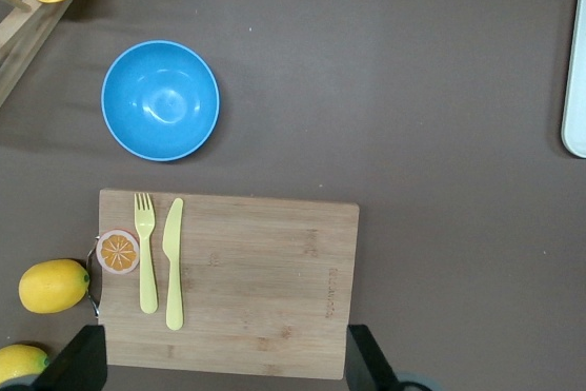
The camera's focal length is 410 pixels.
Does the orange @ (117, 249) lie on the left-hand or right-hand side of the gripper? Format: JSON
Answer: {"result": "left"}
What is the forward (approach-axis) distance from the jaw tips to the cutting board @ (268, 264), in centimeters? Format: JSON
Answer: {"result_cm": 35.5}
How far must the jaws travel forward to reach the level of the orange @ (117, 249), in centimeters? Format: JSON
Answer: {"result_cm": 35.5}
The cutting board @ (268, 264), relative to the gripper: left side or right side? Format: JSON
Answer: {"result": "right"}
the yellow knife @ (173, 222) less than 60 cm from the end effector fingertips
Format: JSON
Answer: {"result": true}
